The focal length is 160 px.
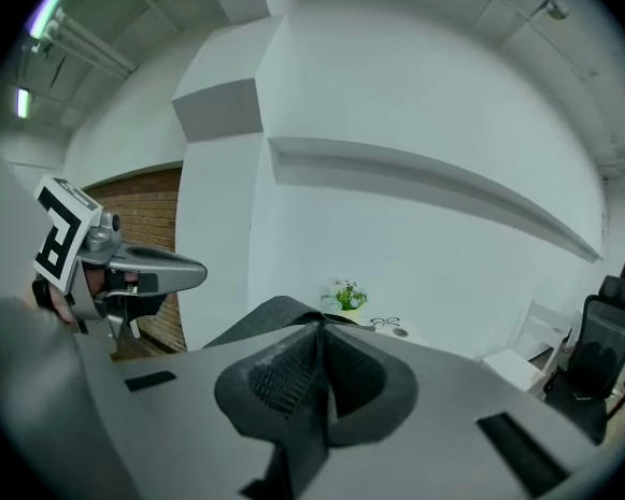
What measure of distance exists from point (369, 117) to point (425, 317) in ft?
3.418

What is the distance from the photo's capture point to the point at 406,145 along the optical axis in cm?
52.1

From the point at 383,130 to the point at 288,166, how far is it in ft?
1.480

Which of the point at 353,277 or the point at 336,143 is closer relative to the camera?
the point at 336,143

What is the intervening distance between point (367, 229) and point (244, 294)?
626 mm

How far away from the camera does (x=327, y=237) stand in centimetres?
75.8

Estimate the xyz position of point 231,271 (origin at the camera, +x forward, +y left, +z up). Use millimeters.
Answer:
(662, 348, -94)

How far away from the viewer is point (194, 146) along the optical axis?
594mm

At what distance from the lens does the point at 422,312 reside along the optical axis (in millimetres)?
768

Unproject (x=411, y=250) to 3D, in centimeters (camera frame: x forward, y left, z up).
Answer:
(72.3, -48.7, -0.3)

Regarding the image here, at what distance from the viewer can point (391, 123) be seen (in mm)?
516

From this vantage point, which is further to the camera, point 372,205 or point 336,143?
point 372,205

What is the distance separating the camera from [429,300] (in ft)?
2.470

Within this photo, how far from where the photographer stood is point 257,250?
0.695 meters

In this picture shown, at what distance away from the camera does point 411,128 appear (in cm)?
51.0

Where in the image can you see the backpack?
(256, 320)

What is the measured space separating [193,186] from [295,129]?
1.709 feet
